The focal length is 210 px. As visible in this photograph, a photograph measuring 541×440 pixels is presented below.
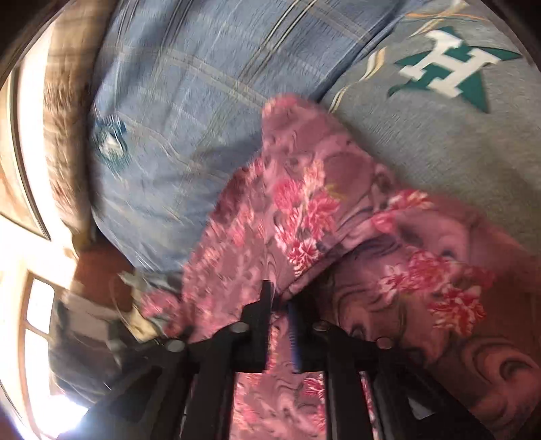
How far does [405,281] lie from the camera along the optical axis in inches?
2.75

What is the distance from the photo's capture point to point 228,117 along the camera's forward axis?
23.4cm

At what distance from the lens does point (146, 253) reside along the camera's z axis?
520mm

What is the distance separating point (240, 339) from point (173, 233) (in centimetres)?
42.0

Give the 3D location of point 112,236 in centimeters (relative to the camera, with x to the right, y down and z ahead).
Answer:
(-52.0, 3.1, 52.8)

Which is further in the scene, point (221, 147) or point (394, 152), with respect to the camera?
point (221, 147)

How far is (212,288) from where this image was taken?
24.5 centimetres

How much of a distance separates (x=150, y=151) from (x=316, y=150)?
1.030ft

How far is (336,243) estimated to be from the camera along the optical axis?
93 millimetres

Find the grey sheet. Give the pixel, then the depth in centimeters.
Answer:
(440,152), 7.2 centimeters

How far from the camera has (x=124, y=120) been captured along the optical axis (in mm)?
269

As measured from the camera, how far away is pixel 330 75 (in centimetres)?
17.0

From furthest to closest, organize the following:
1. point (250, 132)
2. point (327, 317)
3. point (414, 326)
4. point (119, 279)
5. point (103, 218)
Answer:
point (119, 279) > point (103, 218) > point (250, 132) > point (327, 317) > point (414, 326)

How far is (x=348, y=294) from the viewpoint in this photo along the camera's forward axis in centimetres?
9.3

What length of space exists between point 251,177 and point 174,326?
1.257 feet

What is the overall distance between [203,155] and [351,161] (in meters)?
0.244

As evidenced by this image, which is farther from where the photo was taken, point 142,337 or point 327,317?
point 142,337

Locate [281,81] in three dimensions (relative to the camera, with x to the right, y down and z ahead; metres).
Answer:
(0.010, -0.160, 0.187)
